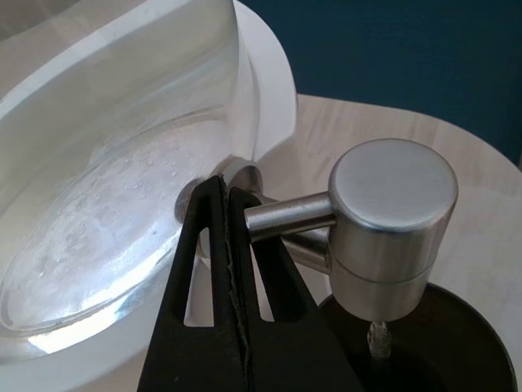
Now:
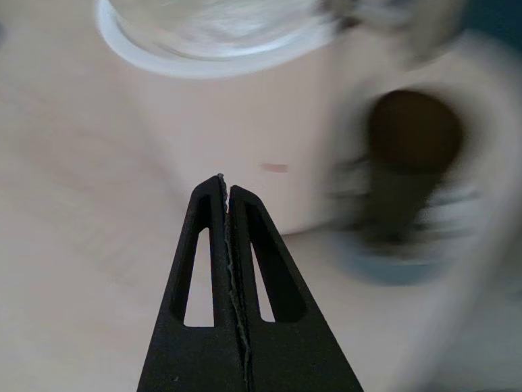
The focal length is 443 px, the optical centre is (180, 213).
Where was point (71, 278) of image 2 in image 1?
out of view
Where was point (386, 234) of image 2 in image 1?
out of view
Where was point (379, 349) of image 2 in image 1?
out of view
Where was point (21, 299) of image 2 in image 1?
out of view
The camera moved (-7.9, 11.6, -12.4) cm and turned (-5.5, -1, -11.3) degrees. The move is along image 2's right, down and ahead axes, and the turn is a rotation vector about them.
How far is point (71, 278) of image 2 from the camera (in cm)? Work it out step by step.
Match in image 1: out of view, so can't triangulate
Depth by eye ≈ 50.6 cm
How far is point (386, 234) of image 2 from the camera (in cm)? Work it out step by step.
Match in image 1: out of view, so can't triangulate
Depth by eye ≈ 37.7 cm
